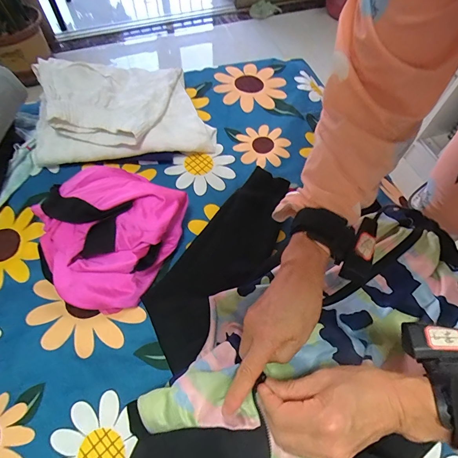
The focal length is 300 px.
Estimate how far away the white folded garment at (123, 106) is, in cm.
57.1
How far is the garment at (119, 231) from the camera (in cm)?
45.1
